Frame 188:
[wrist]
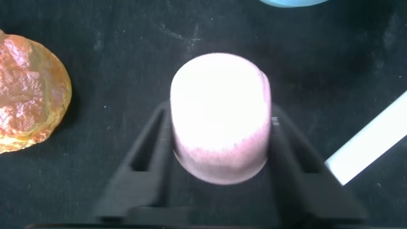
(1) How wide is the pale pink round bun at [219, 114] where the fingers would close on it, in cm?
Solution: 4.7 centimetres
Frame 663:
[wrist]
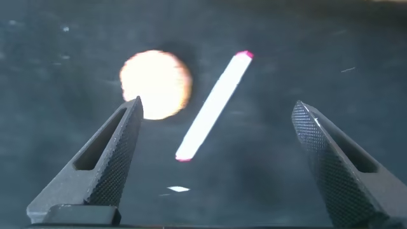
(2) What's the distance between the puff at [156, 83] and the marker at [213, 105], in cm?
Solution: 7.3 centimetres
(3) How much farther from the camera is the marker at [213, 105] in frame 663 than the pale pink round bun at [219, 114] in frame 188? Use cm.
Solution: 16.2 centimetres
